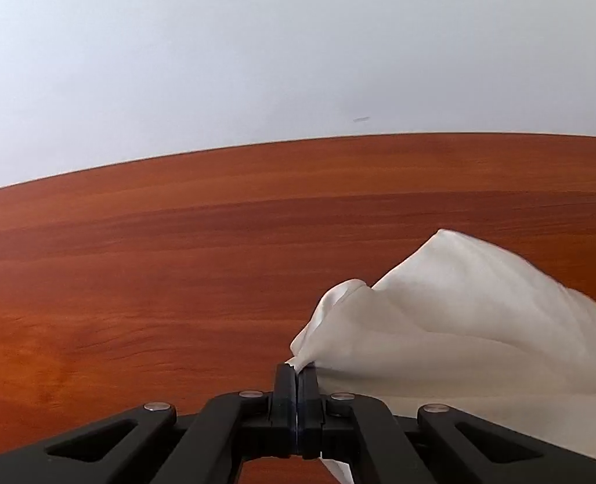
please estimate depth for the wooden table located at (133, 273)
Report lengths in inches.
About 16.7 inches from the camera.
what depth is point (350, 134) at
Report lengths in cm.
The camera is 50.6 centimeters from point (350, 134).
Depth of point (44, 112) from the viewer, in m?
0.508 meters from the camera.
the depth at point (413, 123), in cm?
Estimated at 48.5 centimeters.
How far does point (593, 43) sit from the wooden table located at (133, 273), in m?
0.558 meters
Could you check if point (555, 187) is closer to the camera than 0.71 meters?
yes
